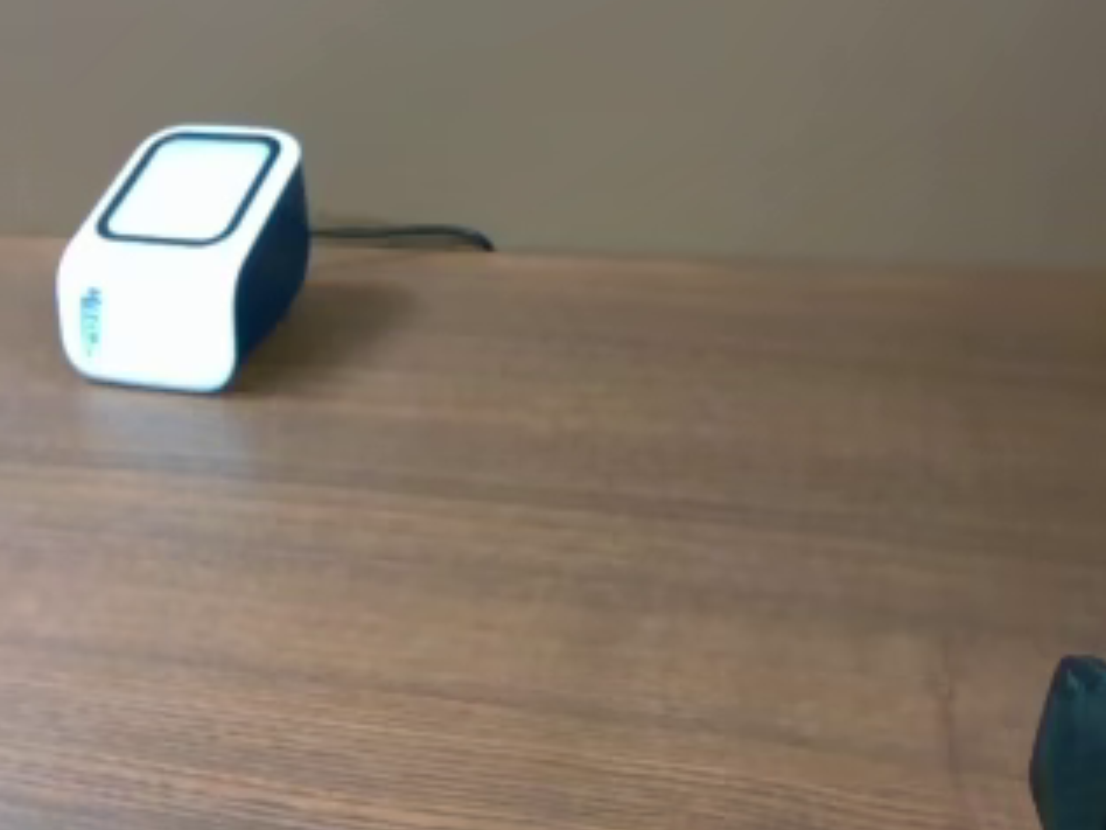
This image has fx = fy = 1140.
Could you tell me the width of the white barcode scanner at (187, 253)? Answer in inches. Just the number.
4.4
Tell me the distance between the camera and the white barcode scanner at (187, 253). Answer in inches. Just the number.
19.7
